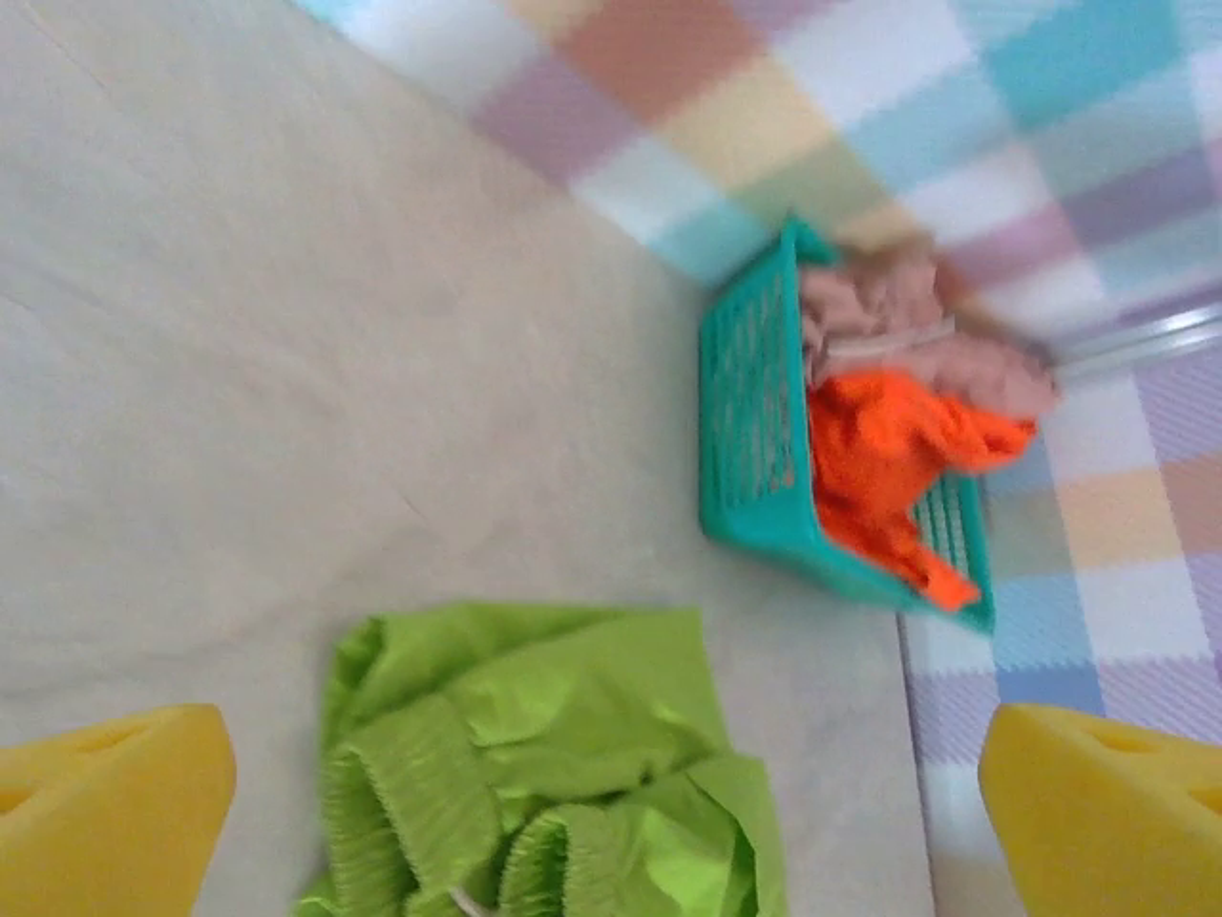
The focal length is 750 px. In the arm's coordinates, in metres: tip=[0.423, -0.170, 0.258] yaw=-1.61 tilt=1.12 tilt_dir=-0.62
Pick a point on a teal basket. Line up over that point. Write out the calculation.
Teal basket: at (757, 495)
Where the gripper would land: (41, 765)
Gap right in the picture ≈ 0.351 m
Gap up in the picture ≈ 0.169 m
Picture right, in the arm's axes = (cos(yaw), sin(yaw)) = (cos(-1.61), sin(-1.61)) = (-0.039, -0.999)
Picture up, in the arm's axes = (-sin(yaw), cos(yaw)) = (0.999, -0.039)
Move = gap right × picture right + gap up × picture up = 0.351 × (-0.039, -0.999) + 0.169 × (0.999, -0.039) = (0.155, -0.357) m
Target = tip + move = (0.423, -0.170) + (0.155, -0.357) = (0.578, -0.527) m
Length of the move = √(0.155² + (-0.357)²) = 0.389 m
Lined up to begin with (within 0.02 m)? 0.389 ≥ 0.02, so no
